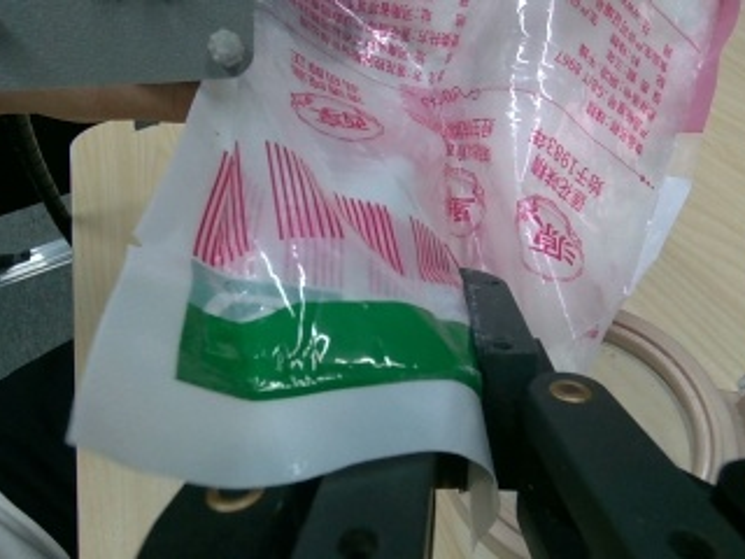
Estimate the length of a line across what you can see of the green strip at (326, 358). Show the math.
Physical size ~ 1.3 cm
Edges: (325, 301), (328, 390)
Size in the image = sqrt((328 - 325)**2 + (390 - 301)**2) = 89 px
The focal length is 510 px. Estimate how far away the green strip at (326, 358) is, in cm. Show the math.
Depth = focal length * physical size / size in the image = 510 * 1.3 / 89 = 7.4 cm
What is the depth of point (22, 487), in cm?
31.7
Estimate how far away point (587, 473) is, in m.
0.060
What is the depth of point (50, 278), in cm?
129.6
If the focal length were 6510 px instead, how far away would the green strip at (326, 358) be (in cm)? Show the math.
Depth = focal length * physical size / size in the image = 6510 * 1.3 / 89 = 95.1 cm
